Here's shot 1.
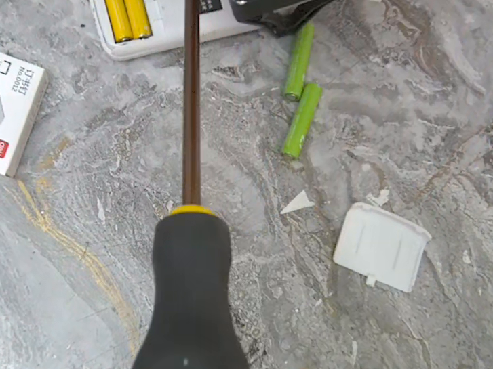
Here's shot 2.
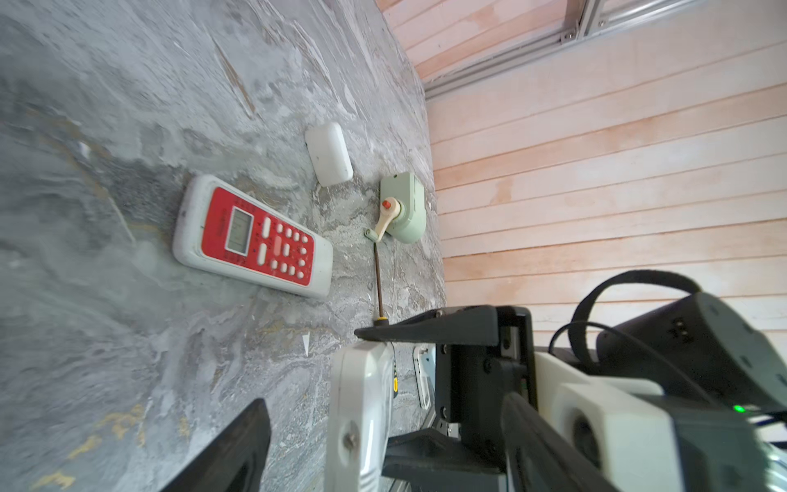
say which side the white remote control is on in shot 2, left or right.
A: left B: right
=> A: left
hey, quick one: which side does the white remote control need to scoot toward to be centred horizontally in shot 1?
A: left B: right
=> B: right
